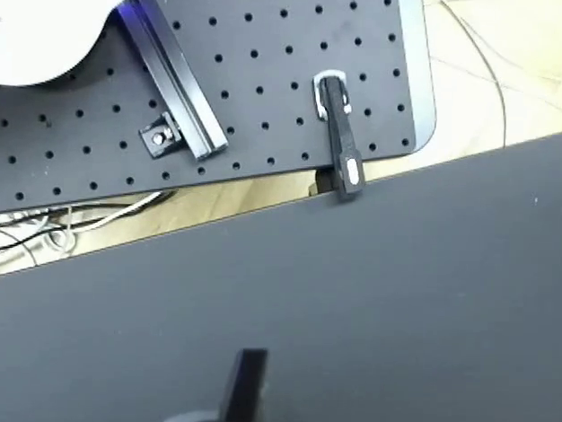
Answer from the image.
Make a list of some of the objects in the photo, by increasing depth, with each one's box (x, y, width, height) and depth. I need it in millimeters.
- black clamp handle: [313, 70, 52, 131]; 579 mm
- white cable: [40, 207, 38, 52]; 1201 mm

